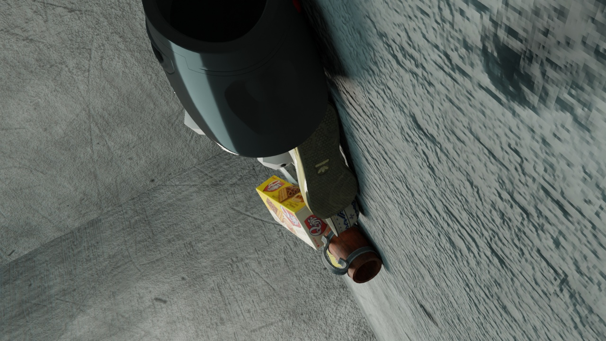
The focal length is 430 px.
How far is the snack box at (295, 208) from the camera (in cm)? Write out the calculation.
Edge pixels: (267, 178), (321, 248)
Real span ≈ 20.4 cm
Span in pixels = √((321 − 267)² + (248 − 178)²) = 88 px
Depth = focal length × real span ÷ span in pixels = 430 × 20.4 ÷ 88 = 99.7 cm
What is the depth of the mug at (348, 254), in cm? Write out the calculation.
Edge pixels: (322, 261), (382, 261)
Real span ≈ 11.9 cm
Span in pixels = 382 − 322 = 60 px
Depth = focal length × real span ÷ span in pixels = 430 × 11.9 ÷ 60 = 85.3 cm
